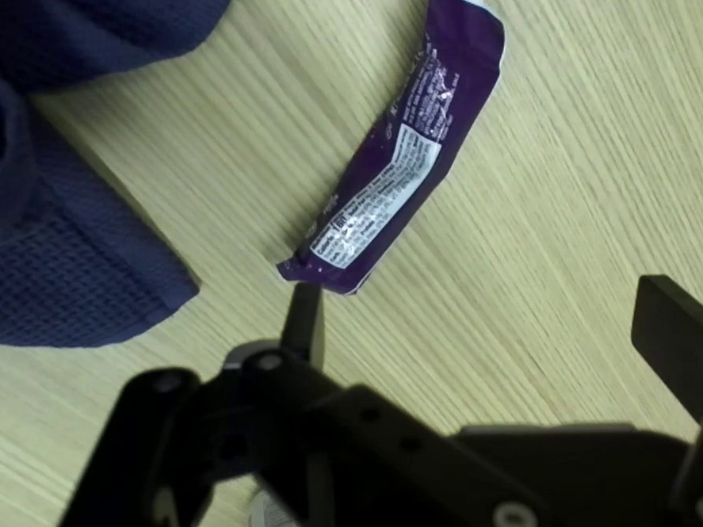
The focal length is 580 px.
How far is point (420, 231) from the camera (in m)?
0.29
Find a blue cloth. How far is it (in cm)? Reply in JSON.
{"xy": [11, 258], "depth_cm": 23.1}
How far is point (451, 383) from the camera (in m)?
0.34
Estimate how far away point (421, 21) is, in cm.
24.7
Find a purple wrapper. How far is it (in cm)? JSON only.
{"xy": [402, 161], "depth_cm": 24.8}
